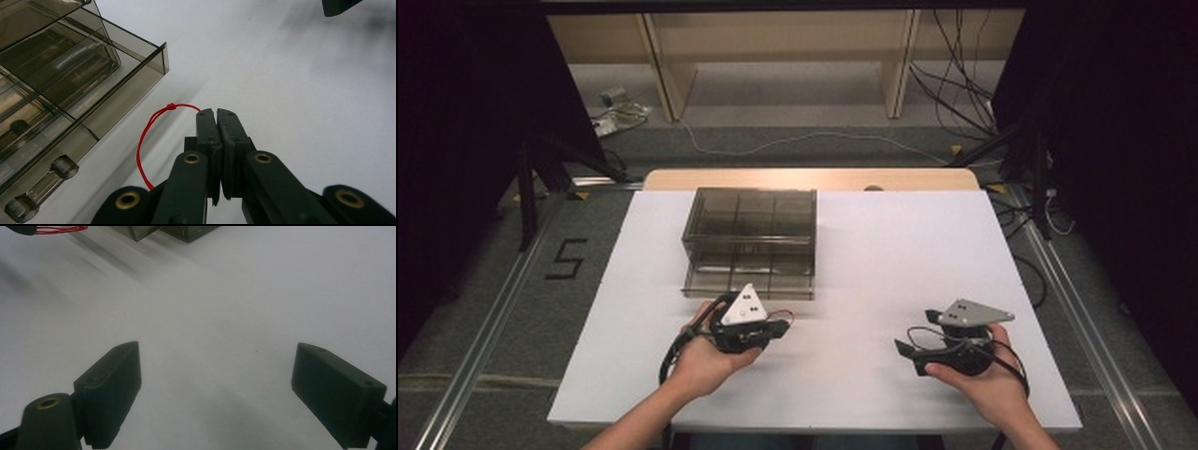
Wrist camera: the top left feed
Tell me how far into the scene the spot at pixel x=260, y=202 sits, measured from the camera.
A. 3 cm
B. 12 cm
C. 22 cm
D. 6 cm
D
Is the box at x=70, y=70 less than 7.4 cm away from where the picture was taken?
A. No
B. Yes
A
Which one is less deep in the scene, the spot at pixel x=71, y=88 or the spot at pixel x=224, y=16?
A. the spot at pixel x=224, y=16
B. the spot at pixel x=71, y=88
B
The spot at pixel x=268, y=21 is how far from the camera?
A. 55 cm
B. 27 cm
B
